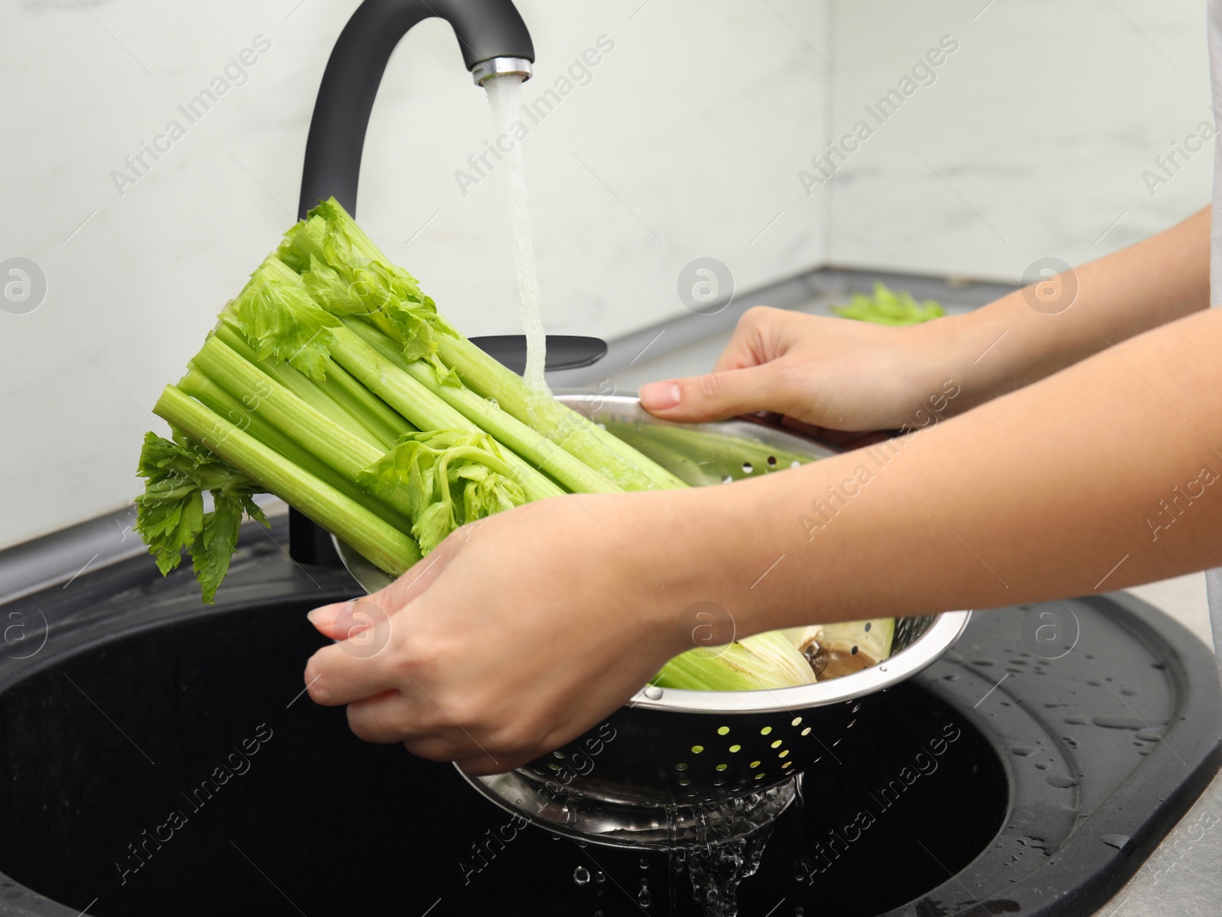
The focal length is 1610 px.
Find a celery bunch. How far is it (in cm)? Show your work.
Position in the image: (383, 430)
Edge pixels: (191, 364), (807, 662)
Apparent size = √((807 − 191)² + (662 − 364)²) = 684 px
True size ≈ 31.2 cm
Distance from the camera = focal length × true size ÷ apparent size = 1610 × 31.2 ÷ 684 = 73.4 cm
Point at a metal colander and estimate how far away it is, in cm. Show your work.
Position in the image: (699, 730)
Edge pixels: (649, 846), (781, 433)
Apparent size = √((781 − 649)² + (846 − 433)²) = 434 px
True size ≈ 17.9 cm
Distance from the camera = focal length × true size ÷ apparent size = 1610 × 17.9 ÷ 434 = 66.4 cm
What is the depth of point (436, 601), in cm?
59.4
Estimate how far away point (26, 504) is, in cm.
85.3
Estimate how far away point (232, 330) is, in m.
0.726
